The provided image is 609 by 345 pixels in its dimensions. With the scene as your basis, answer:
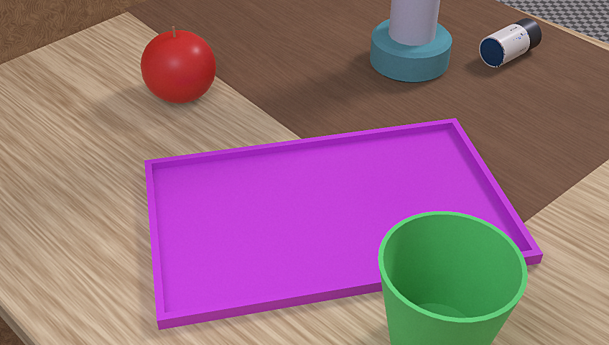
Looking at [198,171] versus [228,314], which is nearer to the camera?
[228,314]

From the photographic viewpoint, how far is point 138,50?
75.3 centimetres

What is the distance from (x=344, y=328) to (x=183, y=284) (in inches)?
4.69

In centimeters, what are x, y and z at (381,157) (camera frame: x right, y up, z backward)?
(6.7, 1.3, -61.4)

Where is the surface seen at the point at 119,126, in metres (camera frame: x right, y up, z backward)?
(-0.171, 0.042, -0.652)

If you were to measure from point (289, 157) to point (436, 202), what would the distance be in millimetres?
132

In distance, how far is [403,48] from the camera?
690 millimetres

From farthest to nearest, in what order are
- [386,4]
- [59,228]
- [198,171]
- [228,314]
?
[386,4], [198,171], [59,228], [228,314]

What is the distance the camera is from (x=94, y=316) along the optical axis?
488 mm

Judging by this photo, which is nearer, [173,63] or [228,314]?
[228,314]

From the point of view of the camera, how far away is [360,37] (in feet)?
2.539

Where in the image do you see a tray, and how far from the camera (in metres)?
(305, 216), 0.558 metres

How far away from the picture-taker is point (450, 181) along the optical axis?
1.935 ft

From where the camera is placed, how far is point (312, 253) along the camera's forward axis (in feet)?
1.733

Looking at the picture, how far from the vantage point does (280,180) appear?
0.590 meters

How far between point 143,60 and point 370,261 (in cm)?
29.0

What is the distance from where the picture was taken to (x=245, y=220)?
555 millimetres

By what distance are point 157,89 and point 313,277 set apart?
250mm
